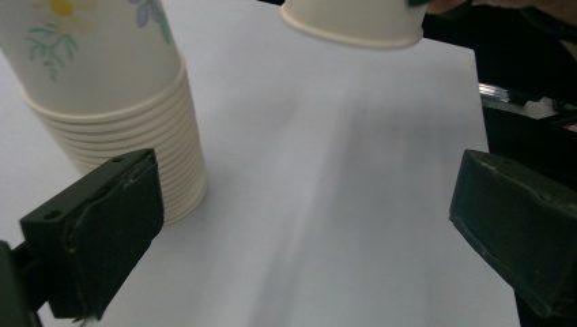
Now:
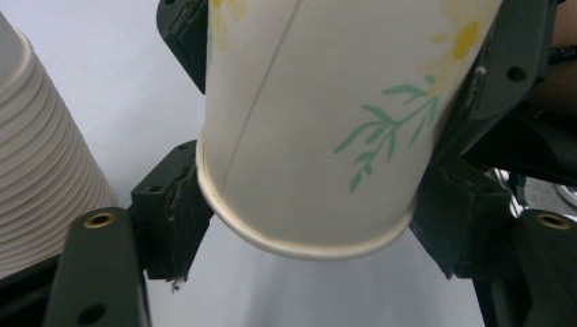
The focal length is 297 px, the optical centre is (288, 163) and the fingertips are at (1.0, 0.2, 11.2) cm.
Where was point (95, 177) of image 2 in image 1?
[193, 168]
